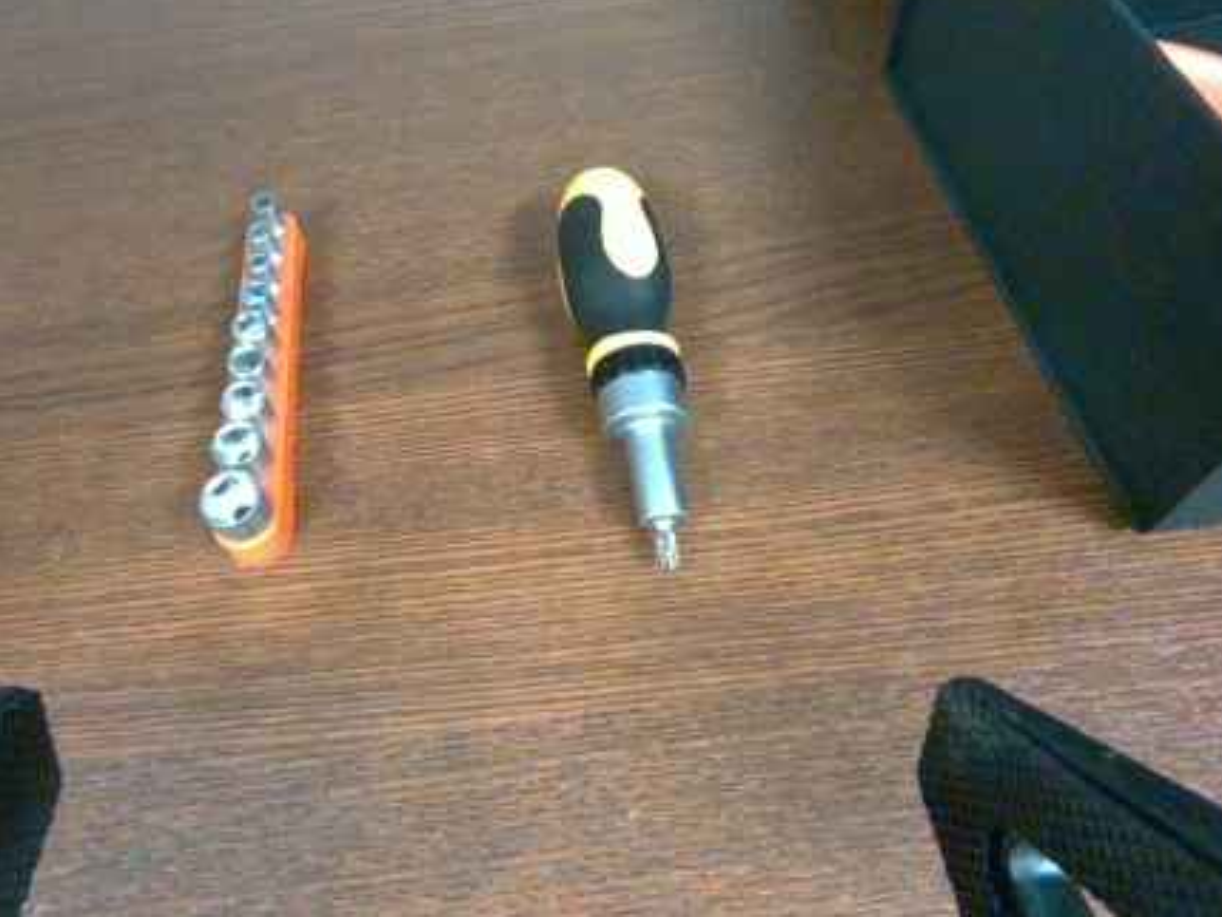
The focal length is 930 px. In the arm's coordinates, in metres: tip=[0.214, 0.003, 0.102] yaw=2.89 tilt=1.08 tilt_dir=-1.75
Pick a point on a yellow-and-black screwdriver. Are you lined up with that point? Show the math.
Yellow-and-black screwdriver: pixel (611, 246)
Going straight down, the gripper lands at: (559, 896)
Offset right in the image ≈ 0.021 m
Offset up in the image ≈ 0.152 m
Image right, in the arm's axes = (cos(yaw), sin(yaw)) = (cos(2.89), sin(2.89)) = (-0.969, 0.249)
Image up, in the arm's axes = (-sin(yaw), cos(yaw)) = (-0.249, -0.969)
Move = offset right * image right + offset up * image up = 0.021 * (-0.969, 0.249) + 0.152 * (-0.249, -0.969) = (-0.058, -0.142) m
Goal = tip + move = (0.214, 0.003) + (-0.058, -0.142) = (0.156, -0.139) m
Distance to move = sqrt((-0.058)^2 + (-0.142)^2) = 0.153 m
Lined up (within 0.02 m)? 0.153 >= 0.02, so no
